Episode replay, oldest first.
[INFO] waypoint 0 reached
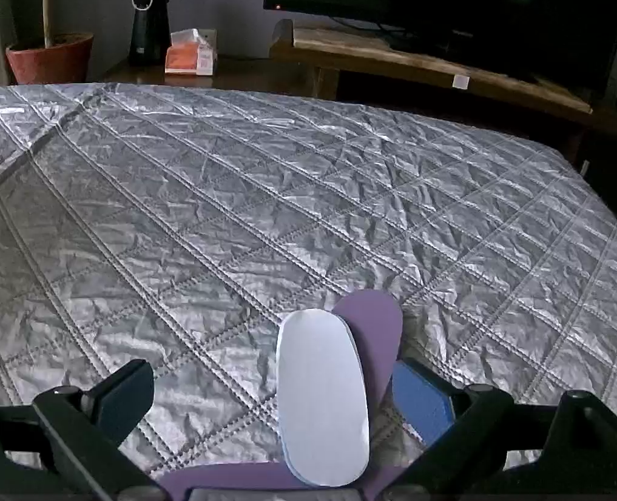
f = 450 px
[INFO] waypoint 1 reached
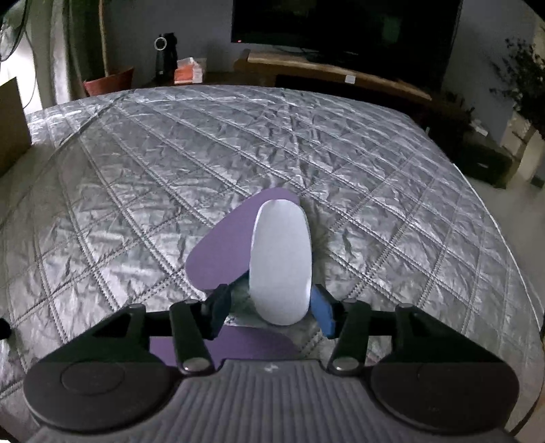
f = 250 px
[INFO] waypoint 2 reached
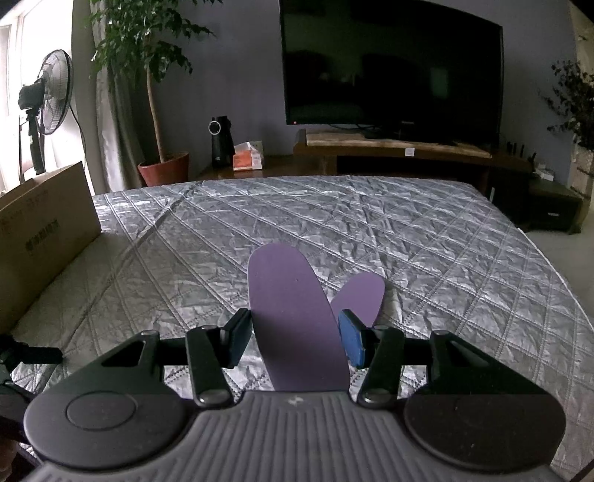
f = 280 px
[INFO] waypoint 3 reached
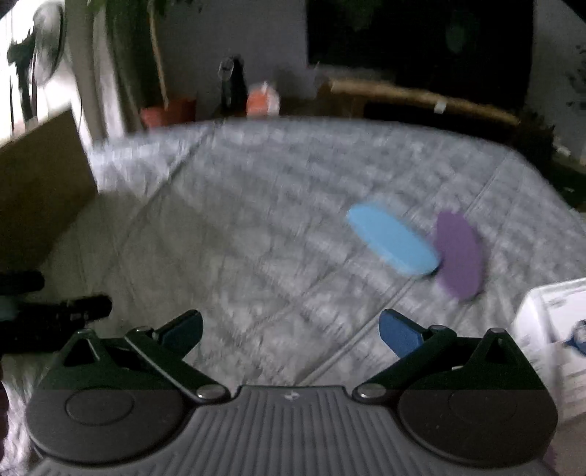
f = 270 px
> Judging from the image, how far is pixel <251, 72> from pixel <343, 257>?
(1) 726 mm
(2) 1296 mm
(2) 1296 mm
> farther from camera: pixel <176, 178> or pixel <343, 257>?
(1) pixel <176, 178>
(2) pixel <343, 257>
(1) pixel <176, 178>
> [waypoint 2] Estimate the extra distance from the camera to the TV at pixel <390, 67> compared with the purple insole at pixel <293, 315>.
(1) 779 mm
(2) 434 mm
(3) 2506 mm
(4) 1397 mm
(1) 779 mm
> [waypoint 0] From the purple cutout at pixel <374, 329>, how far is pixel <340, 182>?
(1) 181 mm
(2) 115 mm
(1) 181 mm
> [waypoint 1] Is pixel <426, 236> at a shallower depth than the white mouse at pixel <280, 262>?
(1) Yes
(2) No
(2) No
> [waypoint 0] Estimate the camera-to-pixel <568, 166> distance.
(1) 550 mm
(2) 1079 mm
(1) 550 mm
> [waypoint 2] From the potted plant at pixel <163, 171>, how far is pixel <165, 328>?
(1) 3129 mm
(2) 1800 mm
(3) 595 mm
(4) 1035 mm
(4) 1035 mm
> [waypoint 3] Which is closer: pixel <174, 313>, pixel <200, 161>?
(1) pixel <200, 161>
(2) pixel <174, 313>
(2) pixel <174, 313>
